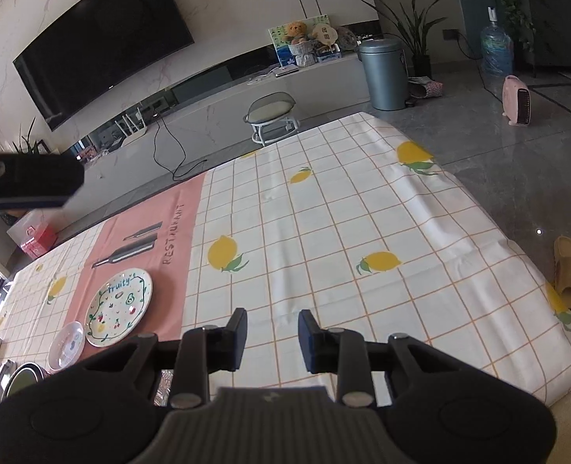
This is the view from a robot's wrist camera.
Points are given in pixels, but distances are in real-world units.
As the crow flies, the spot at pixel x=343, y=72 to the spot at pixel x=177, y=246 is 5.0 ft.
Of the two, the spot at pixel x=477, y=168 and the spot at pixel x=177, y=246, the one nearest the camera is the spot at pixel x=177, y=246.
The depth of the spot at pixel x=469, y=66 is 5.5 ft.
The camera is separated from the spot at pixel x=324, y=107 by 5.3 ft.
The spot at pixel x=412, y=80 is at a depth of 4.8 ft.
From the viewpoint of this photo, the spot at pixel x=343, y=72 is 4.9 ft away.
